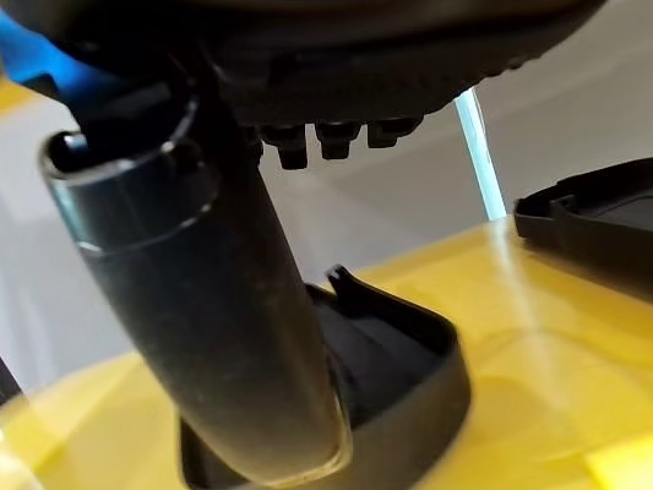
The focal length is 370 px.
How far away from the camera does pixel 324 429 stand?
83 mm

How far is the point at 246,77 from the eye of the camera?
66 mm

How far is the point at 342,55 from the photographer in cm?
6.3

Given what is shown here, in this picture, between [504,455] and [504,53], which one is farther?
[504,455]

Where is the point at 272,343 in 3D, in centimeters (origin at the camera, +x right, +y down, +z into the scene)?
(-1.0, 1.9, 6.9)

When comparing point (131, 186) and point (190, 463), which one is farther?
point (190, 463)

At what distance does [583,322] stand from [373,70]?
22.9 cm

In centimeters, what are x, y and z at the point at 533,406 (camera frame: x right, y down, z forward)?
(10.0, 7.8, 18.4)

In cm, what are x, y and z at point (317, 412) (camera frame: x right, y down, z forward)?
(-0.2, 3.7, 8.1)

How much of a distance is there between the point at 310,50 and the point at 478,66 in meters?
0.030

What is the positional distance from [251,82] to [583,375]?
0.210 metres

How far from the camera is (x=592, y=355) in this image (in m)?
0.202

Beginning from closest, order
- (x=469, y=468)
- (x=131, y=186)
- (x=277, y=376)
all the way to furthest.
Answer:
(x=131, y=186) → (x=277, y=376) → (x=469, y=468)

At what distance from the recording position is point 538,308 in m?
0.261

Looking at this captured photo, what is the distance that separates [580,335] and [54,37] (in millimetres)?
263

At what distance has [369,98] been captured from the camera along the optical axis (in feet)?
0.253

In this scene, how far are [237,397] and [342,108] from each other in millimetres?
63

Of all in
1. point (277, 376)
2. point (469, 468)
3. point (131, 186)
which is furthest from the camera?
point (469, 468)

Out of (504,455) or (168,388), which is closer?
(168,388)

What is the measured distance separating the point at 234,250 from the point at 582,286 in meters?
0.282

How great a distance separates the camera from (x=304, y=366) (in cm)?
7.6

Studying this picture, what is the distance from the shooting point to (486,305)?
293 mm

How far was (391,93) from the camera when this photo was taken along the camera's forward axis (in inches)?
2.99
